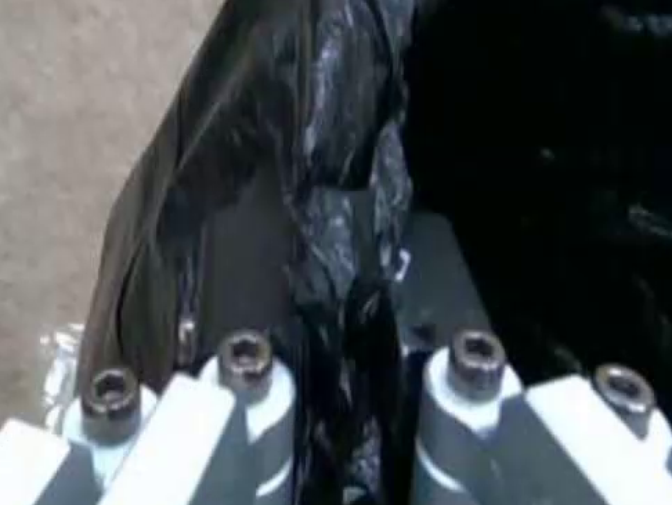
Which has the larger distance to the camera, the surface at column 60, row 378 or the surface at column 255, row 79?
Answer:
surface at column 60, row 378
Which has the larger distance to the camera, the surface at column 278, row 130 or the surface at column 73, row 288?
Answer:
surface at column 73, row 288
Which has the larger distance to the camera, the surface at column 183, row 44 or the surface at column 249, row 118?
Answer:
surface at column 183, row 44
distance camera the surface at column 192, row 0
Give it in centimetres. No need to be exact. Number only.
Answer:
66
Give an estimate of the distance between the surface at column 192, row 0 and the surface at column 249, row 118. Give it in centimetres. No need to be exact. Number only.
Answer:
58
